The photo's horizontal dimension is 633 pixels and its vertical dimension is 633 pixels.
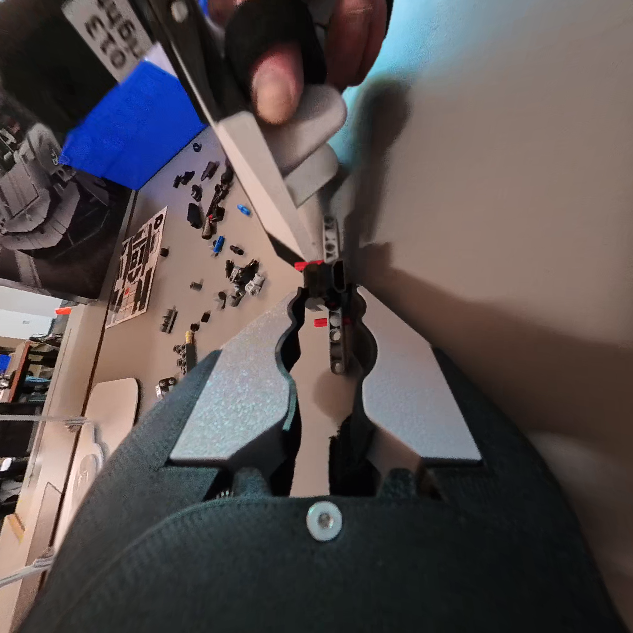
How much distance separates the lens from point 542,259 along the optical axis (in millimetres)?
103

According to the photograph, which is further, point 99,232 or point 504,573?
point 99,232

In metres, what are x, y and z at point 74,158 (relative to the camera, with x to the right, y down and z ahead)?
(-0.356, -0.233, 0.447)

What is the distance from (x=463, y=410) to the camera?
0.071 m

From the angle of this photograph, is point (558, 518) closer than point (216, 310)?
Yes

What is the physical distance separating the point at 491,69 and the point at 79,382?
61.9 centimetres

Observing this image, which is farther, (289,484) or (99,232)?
(99,232)

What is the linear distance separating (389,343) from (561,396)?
0.058 metres

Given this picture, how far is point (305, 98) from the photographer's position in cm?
13.2

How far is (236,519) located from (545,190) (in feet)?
0.471

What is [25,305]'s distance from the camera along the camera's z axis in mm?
4990

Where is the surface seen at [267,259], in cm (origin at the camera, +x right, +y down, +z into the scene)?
(-3.5, -4.2, 21.8)

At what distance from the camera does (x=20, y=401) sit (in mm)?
3100

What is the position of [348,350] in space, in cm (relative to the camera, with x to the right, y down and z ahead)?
(1.8, 1.8, 15.0)

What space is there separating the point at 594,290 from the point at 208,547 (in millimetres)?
127

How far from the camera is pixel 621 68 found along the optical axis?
101mm

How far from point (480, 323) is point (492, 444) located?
6.1cm

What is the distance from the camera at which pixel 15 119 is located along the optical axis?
447 millimetres

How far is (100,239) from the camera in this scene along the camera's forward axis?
0.529m

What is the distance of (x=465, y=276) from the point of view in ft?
0.392

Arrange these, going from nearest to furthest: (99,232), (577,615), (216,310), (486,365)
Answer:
(577,615) → (486,365) → (216,310) → (99,232)

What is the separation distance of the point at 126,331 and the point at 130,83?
0.915 feet

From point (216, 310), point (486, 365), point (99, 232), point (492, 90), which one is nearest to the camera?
point (486, 365)
